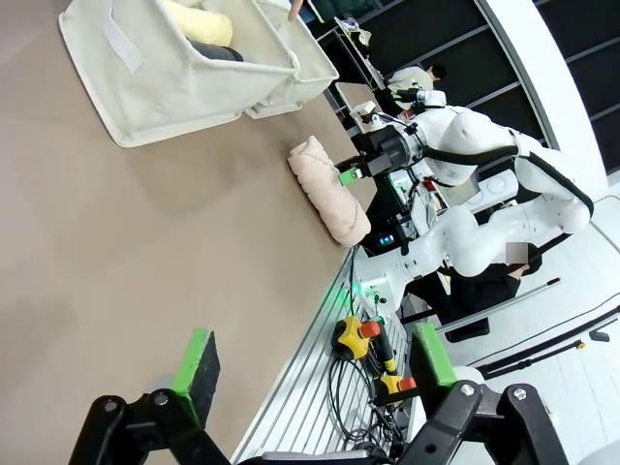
The distance between the lens and the dark grey towel at (220, 50) is 440 mm.
For the pinkish cream rolled towel at (329, 189), the width is 66 mm.
Measured from the camera, the pinkish cream rolled towel at (329, 189) is 626 mm away.
Tip to tip, the pinkish cream rolled towel at (329, 189) measures about 213 mm.
